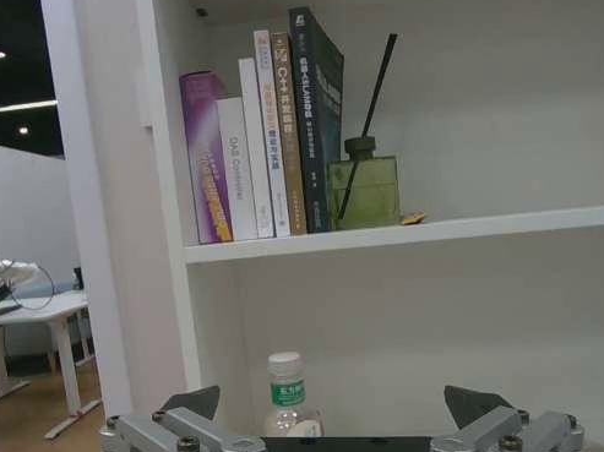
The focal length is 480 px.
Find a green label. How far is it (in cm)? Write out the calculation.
Position in the image: (286, 395)
Edges: (272, 395), (304, 392)
Size in pixels = √((304 - 272)² + (395 - 392)²) = 32 px
Actual size ≈ 3.8 cm
Depth = focal length × actual size / size in pixels = 480 × 3.8 / 32 = 57.0 cm
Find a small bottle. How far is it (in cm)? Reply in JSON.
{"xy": [290, 419], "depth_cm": 57.1}
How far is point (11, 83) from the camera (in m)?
6.21
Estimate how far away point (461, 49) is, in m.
0.71
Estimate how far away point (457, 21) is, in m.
0.71
